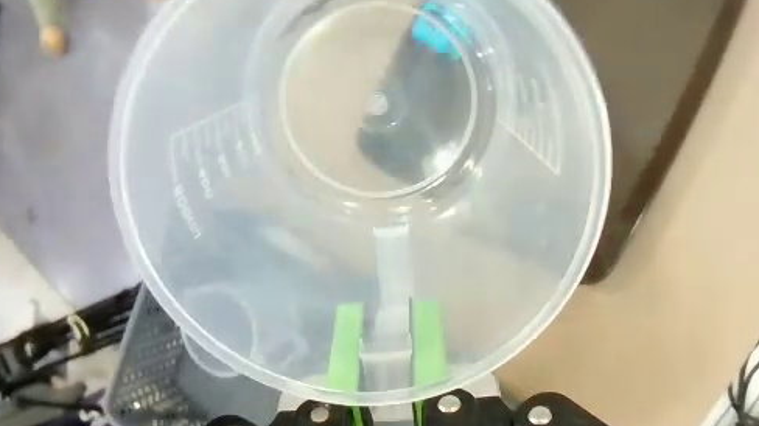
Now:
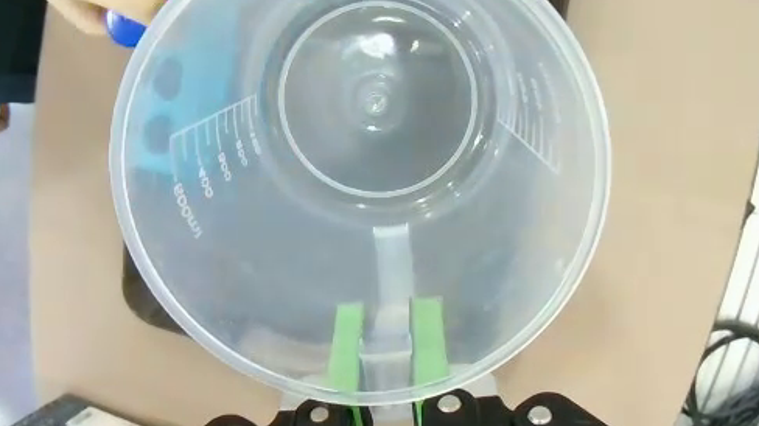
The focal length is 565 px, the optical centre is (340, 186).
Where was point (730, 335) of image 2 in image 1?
out of view
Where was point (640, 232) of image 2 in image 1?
[747, 208]
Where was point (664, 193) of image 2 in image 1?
out of view
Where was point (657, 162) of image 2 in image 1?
out of view
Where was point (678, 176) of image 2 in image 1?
out of view
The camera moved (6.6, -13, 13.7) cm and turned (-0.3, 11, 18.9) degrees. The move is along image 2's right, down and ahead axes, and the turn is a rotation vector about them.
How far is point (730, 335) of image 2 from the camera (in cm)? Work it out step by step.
In image 1: out of view, so can't triangulate
Depth by eye ≈ 49.0 cm
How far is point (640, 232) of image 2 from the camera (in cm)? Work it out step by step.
In image 1: (747, 208)
Lens distortion: too large to triangulate
Depth by eye ≈ 37.8 cm
